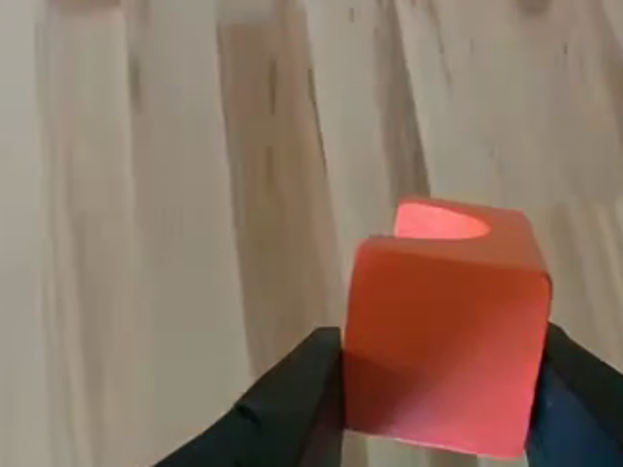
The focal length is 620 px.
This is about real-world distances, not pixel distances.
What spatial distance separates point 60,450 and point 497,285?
0.787 feet

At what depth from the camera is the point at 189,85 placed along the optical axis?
0.999 ft

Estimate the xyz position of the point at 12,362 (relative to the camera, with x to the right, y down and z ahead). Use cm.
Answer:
(-12.9, 5.6, 28.2)

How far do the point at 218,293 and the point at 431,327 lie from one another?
0.644ft

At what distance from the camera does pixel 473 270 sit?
0.088 metres

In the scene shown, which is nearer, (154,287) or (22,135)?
(154,287)

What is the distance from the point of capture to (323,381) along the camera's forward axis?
82 mm

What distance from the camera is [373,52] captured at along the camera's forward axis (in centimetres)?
29.6

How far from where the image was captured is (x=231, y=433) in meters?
0.068

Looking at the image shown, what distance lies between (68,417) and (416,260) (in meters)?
0.230

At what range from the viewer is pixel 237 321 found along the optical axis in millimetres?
272

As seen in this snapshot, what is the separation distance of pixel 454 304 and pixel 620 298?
19.7cm

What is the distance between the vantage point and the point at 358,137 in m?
0.286

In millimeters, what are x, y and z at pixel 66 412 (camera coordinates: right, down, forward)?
(-103, 76, 273)

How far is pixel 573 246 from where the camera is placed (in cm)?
26.0

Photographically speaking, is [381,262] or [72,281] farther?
[72,281]

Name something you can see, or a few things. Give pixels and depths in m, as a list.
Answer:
- red block (447, 341): 0.089 m

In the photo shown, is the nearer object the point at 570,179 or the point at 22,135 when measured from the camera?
the point at 570,179
